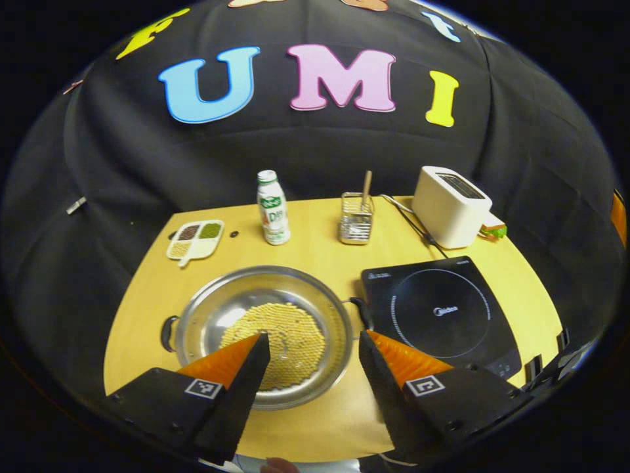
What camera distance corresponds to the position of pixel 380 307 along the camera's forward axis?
0.995ft

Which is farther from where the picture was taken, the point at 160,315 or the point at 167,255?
the point at 167,255

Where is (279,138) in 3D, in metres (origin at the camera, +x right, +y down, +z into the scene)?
(-0.112, -0.356, 0.597)

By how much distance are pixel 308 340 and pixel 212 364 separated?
9.99 inches

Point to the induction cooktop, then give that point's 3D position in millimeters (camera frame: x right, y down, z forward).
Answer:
(439, 315), at (201, 141, 273)

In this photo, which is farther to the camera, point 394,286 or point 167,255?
point 167,255

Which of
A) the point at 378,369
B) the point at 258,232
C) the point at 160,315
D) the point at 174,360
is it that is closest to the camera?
the point at 378,369

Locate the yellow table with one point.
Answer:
(315, 420)

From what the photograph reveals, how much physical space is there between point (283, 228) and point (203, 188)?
0.402 m

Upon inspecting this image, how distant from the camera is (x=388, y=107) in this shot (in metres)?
0.543

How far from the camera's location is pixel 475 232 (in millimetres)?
421

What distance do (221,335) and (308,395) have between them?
0.196 m

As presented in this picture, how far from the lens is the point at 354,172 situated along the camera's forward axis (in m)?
0.717

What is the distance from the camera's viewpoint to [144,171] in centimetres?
53.2

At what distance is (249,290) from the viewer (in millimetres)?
367

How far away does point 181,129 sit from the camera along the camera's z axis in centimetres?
48.5

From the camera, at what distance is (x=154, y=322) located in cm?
31.3

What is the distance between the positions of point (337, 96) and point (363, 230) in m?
0.474

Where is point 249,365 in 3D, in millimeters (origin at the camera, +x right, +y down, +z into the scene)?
(-37, 82, 93)
